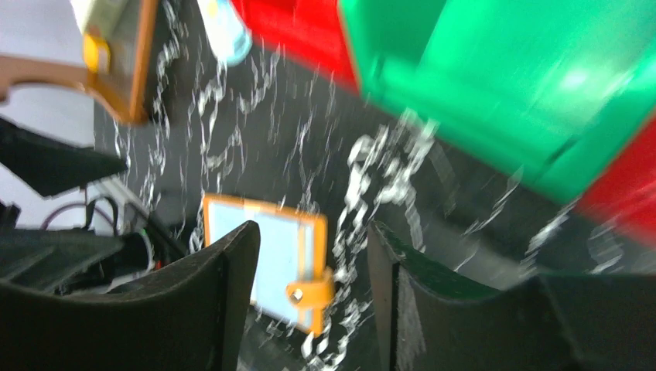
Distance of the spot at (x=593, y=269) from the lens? About 17 centimetres from the camera.
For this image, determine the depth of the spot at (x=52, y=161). I'd estimate 27 centimetres.
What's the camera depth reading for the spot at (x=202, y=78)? The spot at (x=202, y=78) sits about 36 centimetres away.
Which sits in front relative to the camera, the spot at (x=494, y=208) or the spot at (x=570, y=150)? Closer: the spot at (x=570, y=150)
